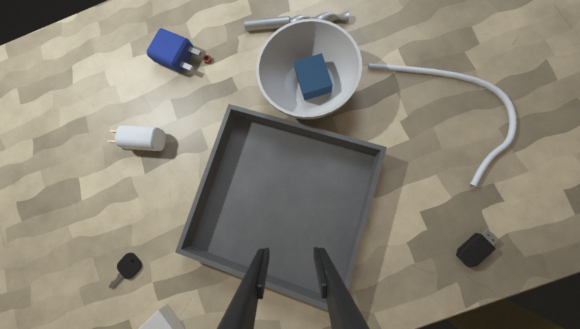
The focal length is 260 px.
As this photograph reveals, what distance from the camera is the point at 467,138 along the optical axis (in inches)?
11.20

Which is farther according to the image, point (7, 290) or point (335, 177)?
point (7, 290)

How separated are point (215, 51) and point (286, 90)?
11.2 cm

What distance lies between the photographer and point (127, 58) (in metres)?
0.347

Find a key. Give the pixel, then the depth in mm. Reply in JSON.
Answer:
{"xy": [127, 268], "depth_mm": 297}

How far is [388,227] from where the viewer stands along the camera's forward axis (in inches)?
10.94

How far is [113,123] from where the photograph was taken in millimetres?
333

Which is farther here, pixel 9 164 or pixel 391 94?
pixel 9 164

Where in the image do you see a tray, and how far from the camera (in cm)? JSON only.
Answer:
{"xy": [282, 201], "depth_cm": 29.1}

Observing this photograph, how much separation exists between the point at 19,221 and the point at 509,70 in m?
0.620

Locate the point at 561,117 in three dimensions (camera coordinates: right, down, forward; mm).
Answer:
(295, -51, 278)

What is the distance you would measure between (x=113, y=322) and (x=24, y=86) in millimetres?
340

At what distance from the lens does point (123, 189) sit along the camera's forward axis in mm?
317

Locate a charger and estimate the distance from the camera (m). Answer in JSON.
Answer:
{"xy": [139, 138], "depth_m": 0.296}

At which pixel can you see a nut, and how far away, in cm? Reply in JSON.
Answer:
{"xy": [206, 57], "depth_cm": 33.2}

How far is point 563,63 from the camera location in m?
0.287

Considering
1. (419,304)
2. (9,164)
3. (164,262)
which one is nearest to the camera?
(419,304)

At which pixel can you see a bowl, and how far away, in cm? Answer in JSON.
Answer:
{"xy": [301, 46], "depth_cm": 30.5}

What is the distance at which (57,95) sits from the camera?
0.349m

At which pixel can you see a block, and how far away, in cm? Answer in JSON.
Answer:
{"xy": [313, 77], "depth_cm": 28.9}

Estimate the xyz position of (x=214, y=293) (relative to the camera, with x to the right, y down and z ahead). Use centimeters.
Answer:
(-8.4, 14.3, 28.6)

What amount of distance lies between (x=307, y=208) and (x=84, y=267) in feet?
0.905

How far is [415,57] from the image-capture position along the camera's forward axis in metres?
0.306
